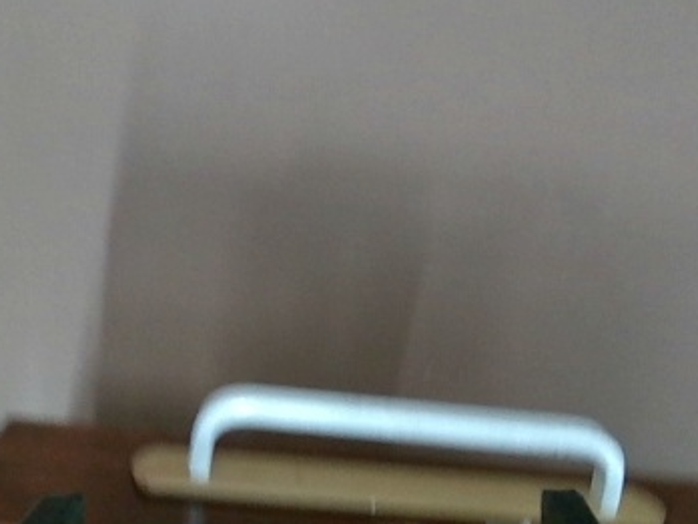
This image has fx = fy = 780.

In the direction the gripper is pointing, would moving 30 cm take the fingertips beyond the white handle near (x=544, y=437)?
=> Yes.
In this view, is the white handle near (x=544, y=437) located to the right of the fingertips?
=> Yes.
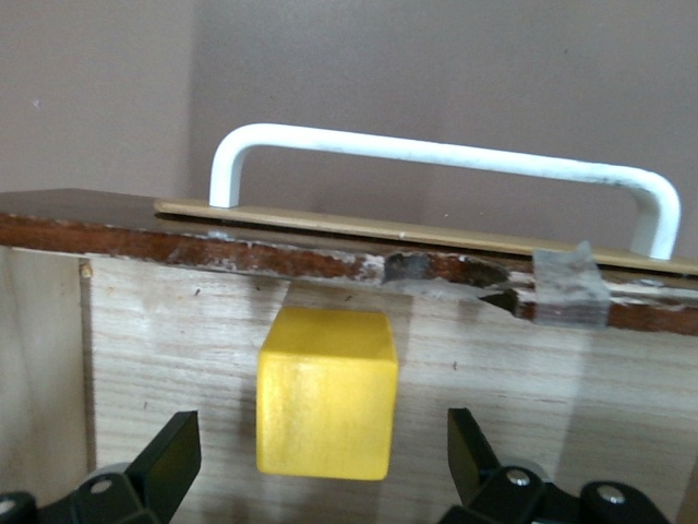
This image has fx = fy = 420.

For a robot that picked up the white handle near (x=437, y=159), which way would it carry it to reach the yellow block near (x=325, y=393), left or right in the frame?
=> Left.
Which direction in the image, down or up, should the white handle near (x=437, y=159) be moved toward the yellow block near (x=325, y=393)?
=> Down.
